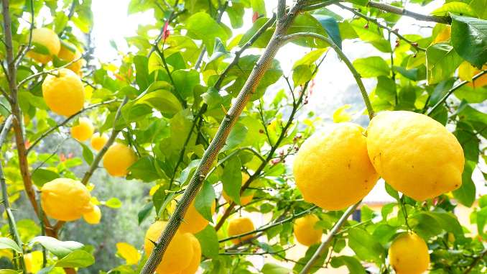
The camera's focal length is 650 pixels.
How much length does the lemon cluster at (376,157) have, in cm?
That's around 15.3 cm.
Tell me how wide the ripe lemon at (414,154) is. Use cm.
6.8 cm or so.
